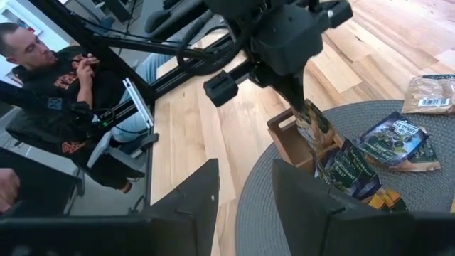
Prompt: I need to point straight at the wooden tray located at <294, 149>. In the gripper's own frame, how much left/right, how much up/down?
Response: right 10 centimetres / down 11 centimetres

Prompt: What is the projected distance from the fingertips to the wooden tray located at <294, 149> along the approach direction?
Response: 24 centimetres

